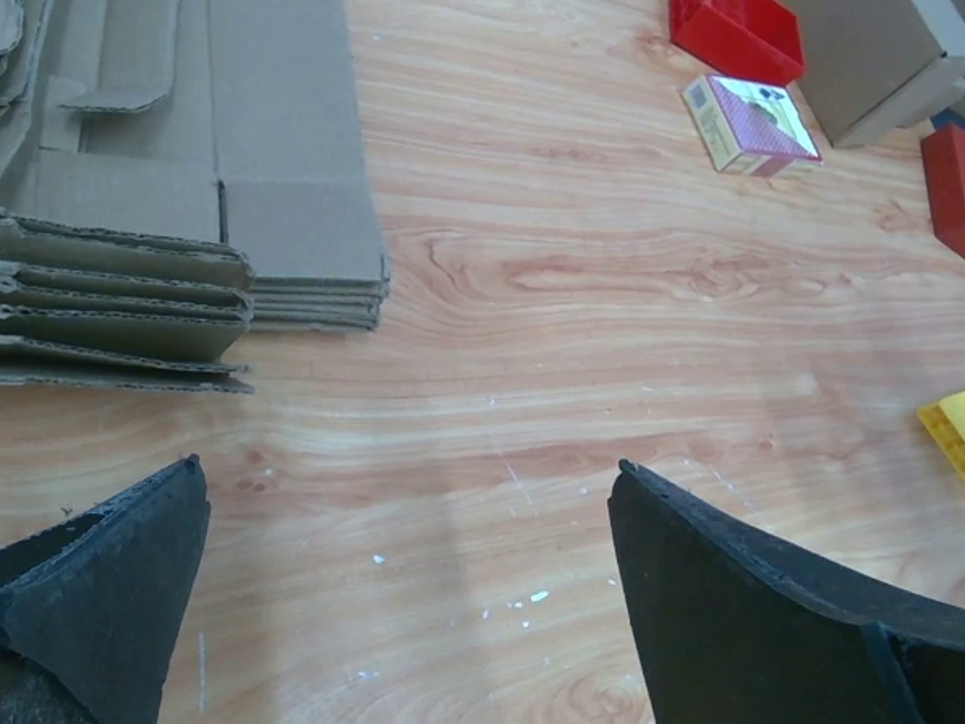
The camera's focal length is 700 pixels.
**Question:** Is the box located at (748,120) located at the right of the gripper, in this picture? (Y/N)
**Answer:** Y

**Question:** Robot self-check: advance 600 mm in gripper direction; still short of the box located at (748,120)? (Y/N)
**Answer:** N

